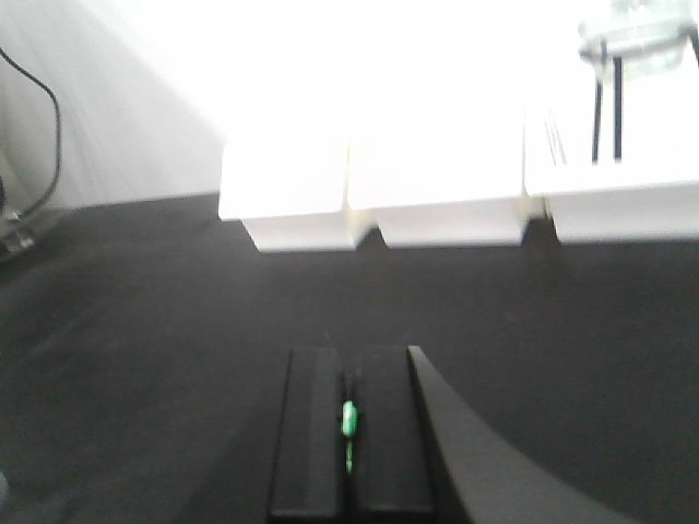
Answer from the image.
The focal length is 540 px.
point (x=92, y=302) depth (from camera)	24.1 inches
nearer the camera, point (x=251, y=25) or point (x=296, y=354)	point (x=296, y=354)
camera range to point (x=111, y=165)	38.2 inches
